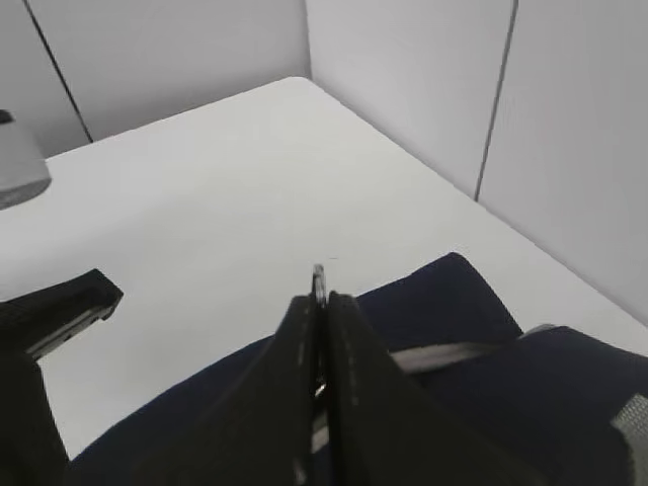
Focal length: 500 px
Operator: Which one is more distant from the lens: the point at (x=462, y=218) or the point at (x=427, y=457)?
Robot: The point at (x=462, y=218)
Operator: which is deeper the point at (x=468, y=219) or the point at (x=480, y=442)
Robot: The point at (x=468, y=219)
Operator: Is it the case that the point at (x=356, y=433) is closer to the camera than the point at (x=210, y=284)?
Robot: Yes
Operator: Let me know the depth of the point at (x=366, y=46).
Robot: 68.1 centimetres
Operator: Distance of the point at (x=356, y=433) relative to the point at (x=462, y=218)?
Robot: 53.9 centimetres
